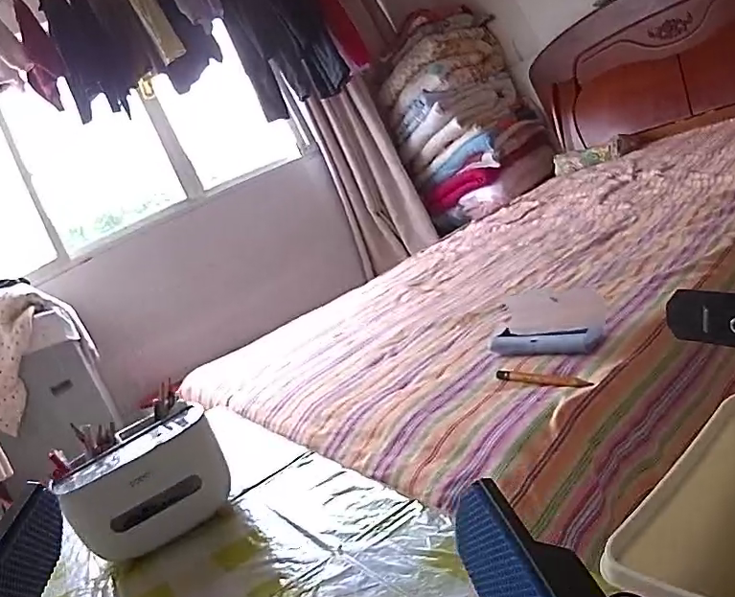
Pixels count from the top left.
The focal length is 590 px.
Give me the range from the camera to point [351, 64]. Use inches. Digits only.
107.3
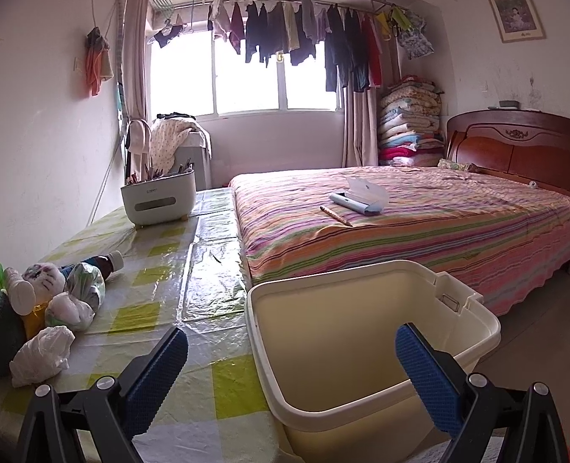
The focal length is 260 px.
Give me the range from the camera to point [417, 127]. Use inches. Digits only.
91.3
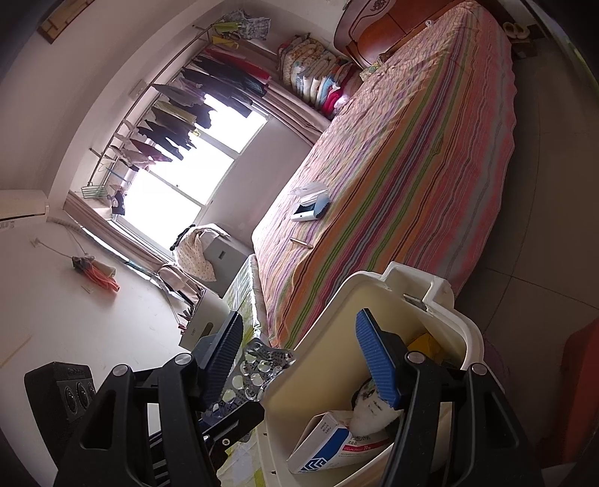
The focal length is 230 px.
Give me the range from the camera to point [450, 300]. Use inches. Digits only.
5.3
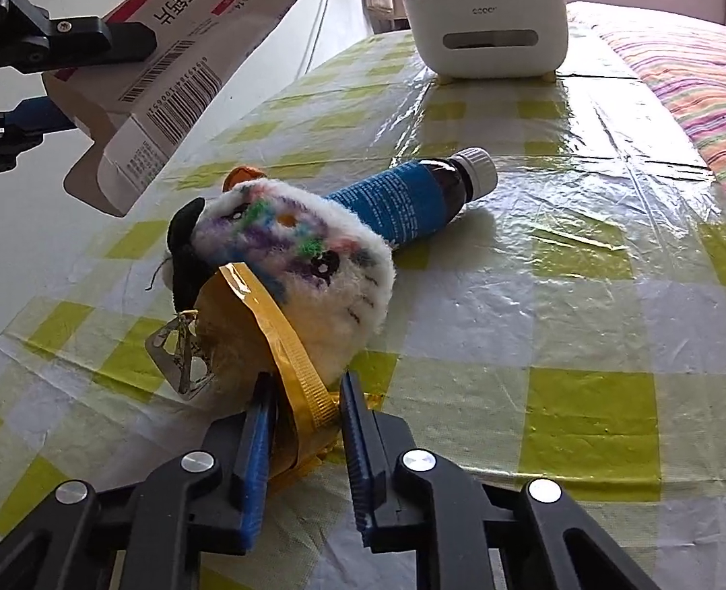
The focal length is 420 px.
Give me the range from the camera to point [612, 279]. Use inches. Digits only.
7.2
